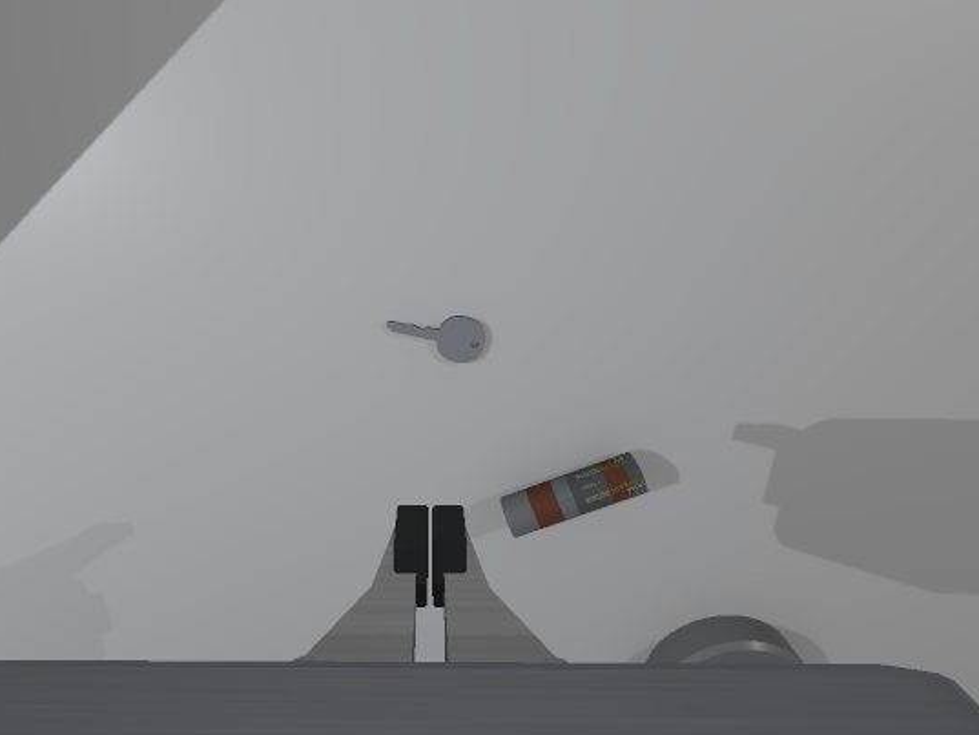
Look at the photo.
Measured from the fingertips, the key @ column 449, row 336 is 11.9 cm away.
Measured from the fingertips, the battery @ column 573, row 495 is 14.1 cm away.
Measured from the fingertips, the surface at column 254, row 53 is 19.3 cm away.
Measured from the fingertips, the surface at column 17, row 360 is 23.9 cm away.
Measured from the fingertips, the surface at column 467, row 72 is 17.4 cm away.
